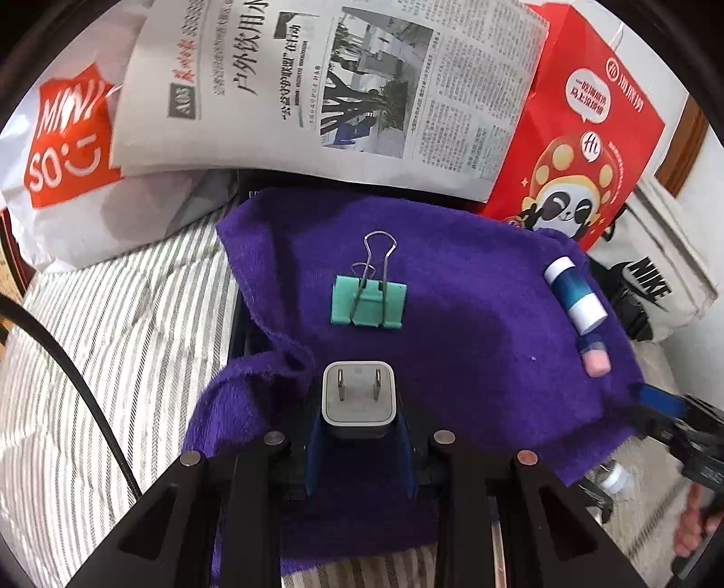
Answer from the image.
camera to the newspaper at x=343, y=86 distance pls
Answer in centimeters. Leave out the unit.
12.6

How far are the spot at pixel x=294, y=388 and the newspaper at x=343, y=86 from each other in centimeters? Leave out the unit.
17.4

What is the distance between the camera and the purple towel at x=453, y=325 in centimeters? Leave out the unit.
17.8

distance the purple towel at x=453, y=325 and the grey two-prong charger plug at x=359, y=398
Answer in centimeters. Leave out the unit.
10.6

